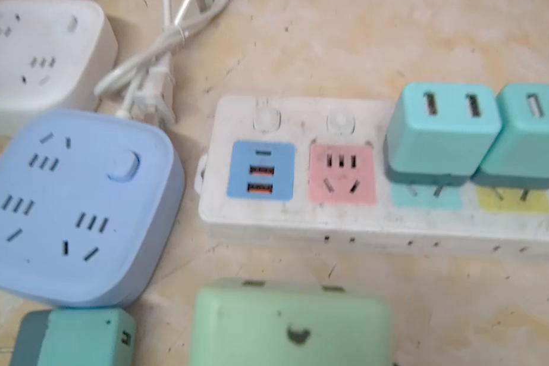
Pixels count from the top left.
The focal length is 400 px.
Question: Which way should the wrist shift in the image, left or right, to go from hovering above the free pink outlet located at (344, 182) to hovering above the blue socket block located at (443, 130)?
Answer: right

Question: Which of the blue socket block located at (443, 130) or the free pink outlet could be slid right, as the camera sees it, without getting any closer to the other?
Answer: the blue socket block

